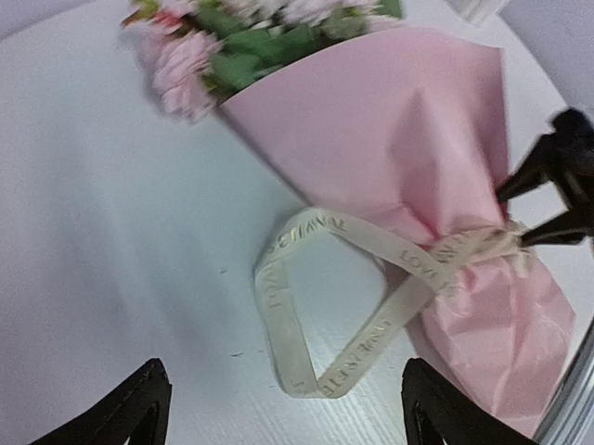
[INFO] the white table at (111, 231) depth: 205 mm
[INFO] point (150, 107) depth value: 239 mm
[INFO] depth at point (388, 172): 229 mm
[INFO] farther from viewpoint point (534, 70) vs point (394, 225): point (534, 70)
[INFO] point (309, 335) observed depth: 214 mm
[INFO] depth to point (107, 114): 229 mm
[INFO] viewer distance to point (362, 213): 243 mm
[INFO] point (388, 172)–the white table at (111, 231) distance: 209 mm
